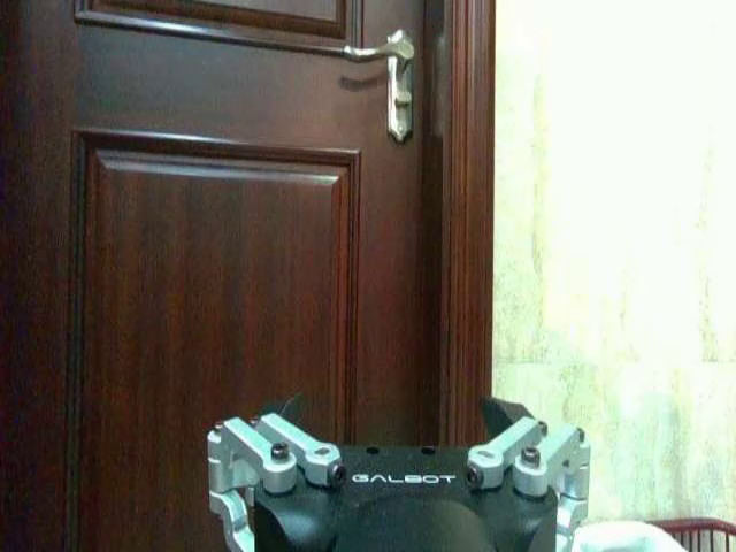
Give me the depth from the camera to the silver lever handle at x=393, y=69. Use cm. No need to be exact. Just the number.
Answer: 65
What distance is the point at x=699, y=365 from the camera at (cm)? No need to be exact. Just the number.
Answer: 64
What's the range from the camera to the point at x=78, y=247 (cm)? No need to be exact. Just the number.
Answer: 58
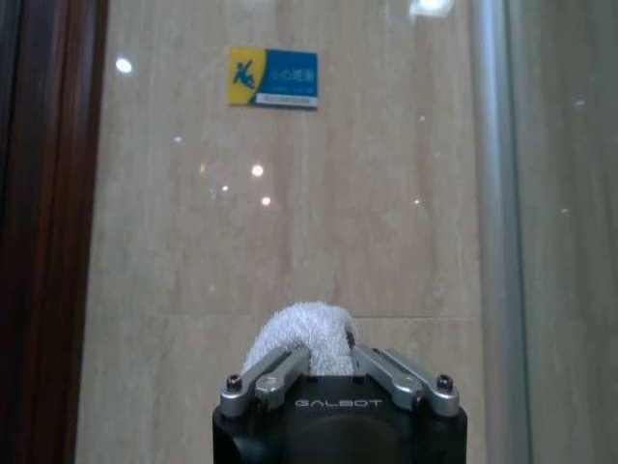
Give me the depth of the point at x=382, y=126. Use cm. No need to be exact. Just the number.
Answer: 45
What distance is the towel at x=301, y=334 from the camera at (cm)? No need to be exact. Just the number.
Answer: 17
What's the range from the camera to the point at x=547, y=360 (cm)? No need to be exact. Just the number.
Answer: 43
